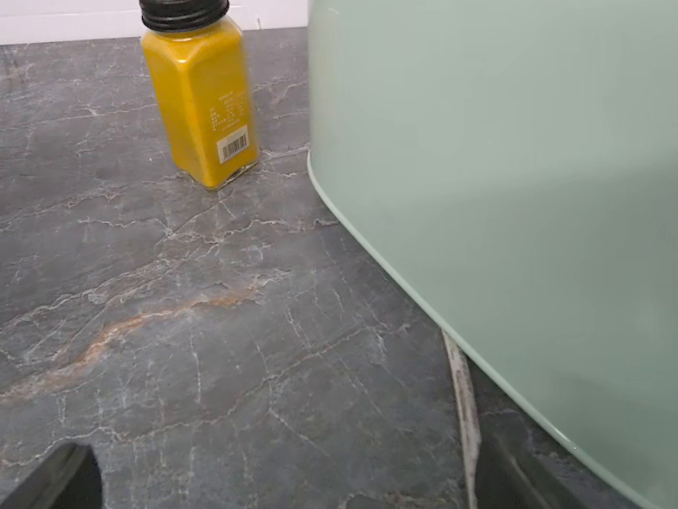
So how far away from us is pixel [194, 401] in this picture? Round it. It's roughly 0.21m from the lens.
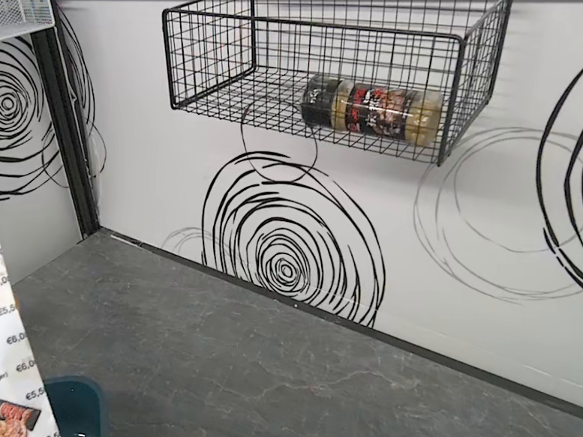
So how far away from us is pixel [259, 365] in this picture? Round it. It's roughly 0.63m from the lens.
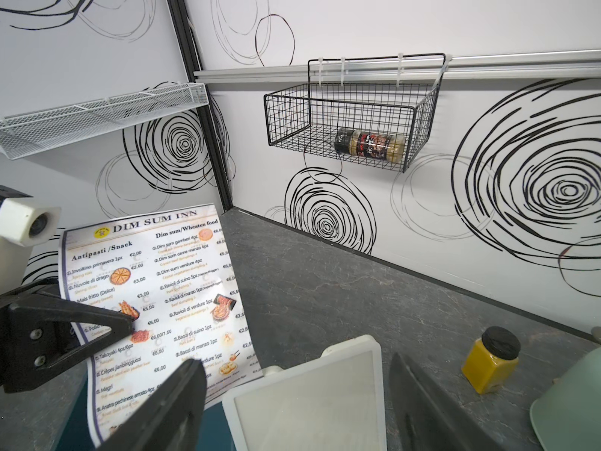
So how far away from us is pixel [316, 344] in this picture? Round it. It's roughly 0.50m from the lens.
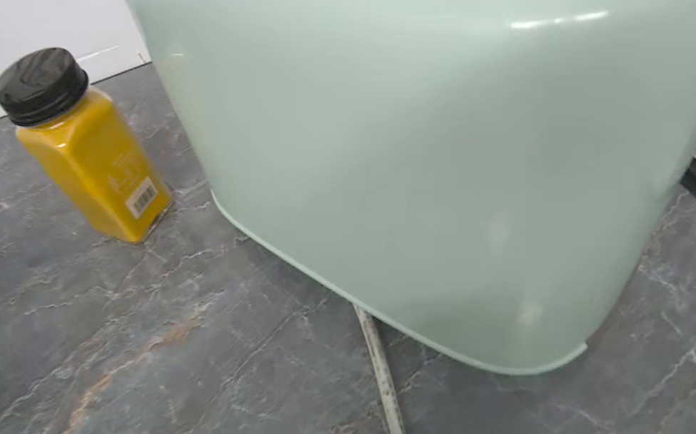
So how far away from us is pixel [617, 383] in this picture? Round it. It's roughly 0.21m from the lens.
